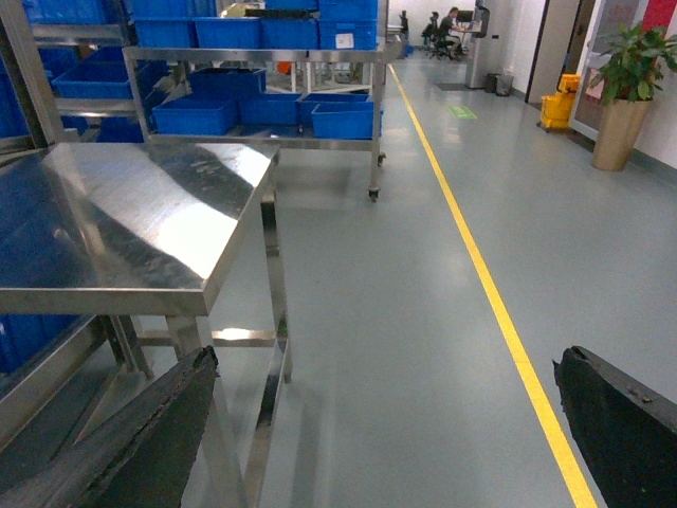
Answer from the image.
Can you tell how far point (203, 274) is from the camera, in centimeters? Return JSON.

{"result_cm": 51.7}

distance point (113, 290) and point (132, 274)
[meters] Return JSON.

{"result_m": 0.035}

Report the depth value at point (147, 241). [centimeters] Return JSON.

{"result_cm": 59.2}

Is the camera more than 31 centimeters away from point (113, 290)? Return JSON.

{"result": true}

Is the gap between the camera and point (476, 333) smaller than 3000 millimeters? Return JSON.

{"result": true}

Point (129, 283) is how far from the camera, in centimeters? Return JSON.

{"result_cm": 50.2}

